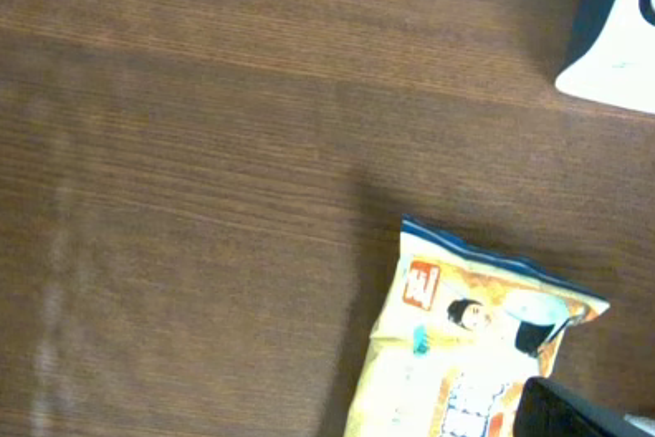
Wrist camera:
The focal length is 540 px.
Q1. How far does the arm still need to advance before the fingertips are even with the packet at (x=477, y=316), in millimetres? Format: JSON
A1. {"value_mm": 183}

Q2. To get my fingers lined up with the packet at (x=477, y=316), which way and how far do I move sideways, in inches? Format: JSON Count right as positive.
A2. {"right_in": 5.0}

